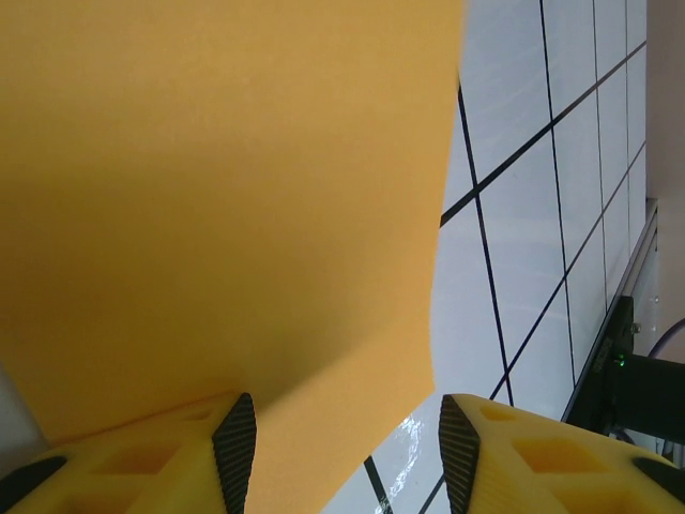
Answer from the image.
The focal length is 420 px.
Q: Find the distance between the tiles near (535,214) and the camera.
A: 0.229 metres
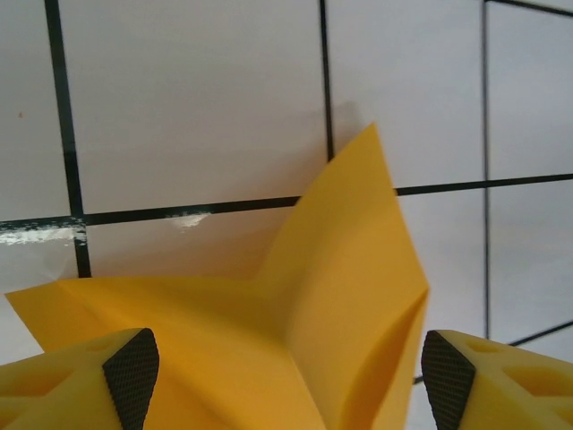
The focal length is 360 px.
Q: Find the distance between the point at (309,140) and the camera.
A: 0.151 metres
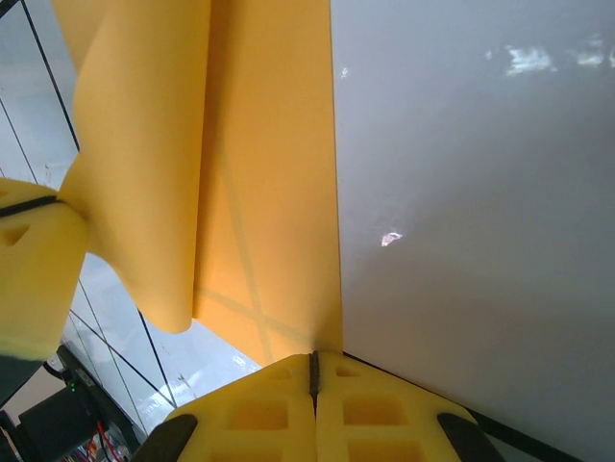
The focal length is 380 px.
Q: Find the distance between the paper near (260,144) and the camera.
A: 0.078 metres
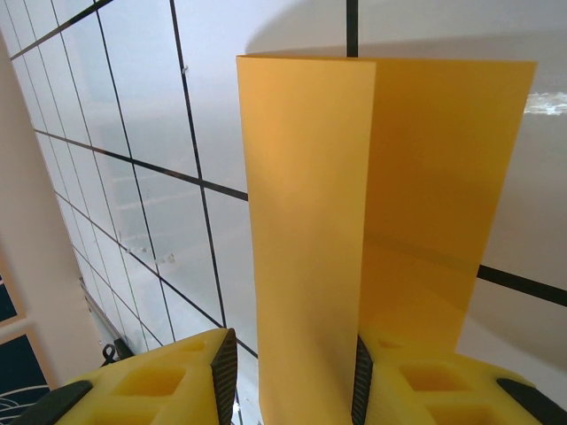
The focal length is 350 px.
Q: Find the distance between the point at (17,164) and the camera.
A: 0.563 metres
